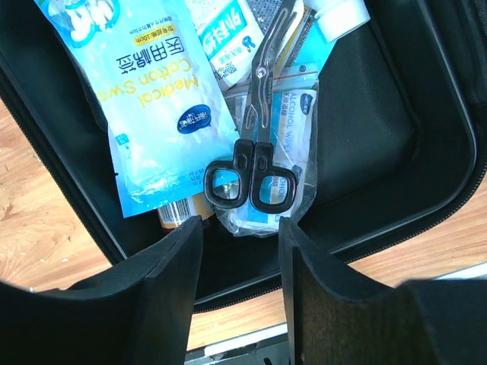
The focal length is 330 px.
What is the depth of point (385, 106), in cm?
24.0
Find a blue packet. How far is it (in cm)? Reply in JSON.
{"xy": [131, 39], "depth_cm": 20.1}
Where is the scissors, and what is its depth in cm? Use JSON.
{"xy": [252, 166], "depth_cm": 21.4}
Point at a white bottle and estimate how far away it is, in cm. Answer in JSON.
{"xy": [342, 15], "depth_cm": 19.3}
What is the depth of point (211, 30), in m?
0.203
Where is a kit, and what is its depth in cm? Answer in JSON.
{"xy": [453, 72], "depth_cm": 16.0}
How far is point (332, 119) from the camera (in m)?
0.248
